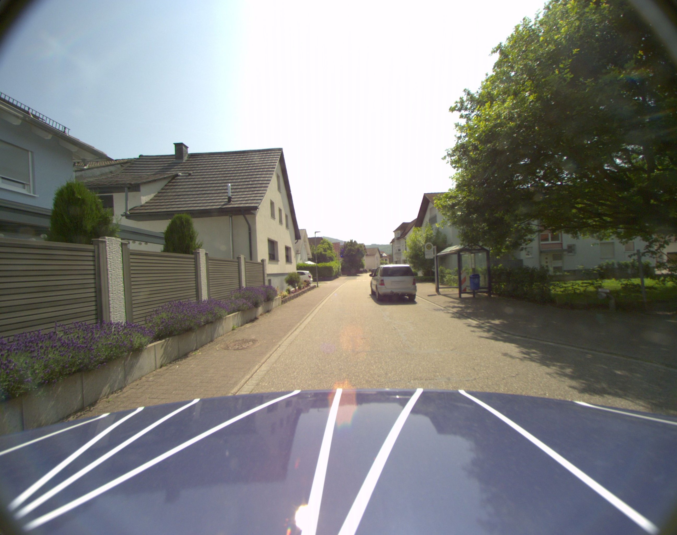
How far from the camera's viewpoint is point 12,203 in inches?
253

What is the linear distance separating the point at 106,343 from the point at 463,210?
10487 millimetres

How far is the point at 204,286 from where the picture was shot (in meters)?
6.21

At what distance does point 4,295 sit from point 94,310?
93cm

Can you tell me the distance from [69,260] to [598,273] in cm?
2856

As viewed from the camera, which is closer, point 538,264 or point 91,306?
point 91,306

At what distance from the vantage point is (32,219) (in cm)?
396

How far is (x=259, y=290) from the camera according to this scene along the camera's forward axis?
8944 mm

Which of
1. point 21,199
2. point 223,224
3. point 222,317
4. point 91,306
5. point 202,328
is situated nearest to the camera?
point 91,306

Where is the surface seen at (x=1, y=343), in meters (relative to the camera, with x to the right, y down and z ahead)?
(-3.70, 0.80, 2.60)

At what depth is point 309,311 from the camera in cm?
962

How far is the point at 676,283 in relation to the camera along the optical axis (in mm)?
6397

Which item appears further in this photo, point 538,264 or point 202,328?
point 538,264

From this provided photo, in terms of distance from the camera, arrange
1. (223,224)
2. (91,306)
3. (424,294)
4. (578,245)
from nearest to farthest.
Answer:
(91,306)
(223,224)
(424,294)
(578,245)

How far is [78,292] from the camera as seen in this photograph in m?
3.35

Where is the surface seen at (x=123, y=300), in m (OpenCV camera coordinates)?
(-3.64, 0.50, 4.00)

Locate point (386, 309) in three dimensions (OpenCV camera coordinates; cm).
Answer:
(193, 162, 989)

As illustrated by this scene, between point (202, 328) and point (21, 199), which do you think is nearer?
point (202, 328)

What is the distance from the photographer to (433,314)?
8711 millimetres

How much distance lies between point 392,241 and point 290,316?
41251mm

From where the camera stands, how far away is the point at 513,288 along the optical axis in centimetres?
1012

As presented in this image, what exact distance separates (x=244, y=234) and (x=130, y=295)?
7648mm

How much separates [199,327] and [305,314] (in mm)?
4667
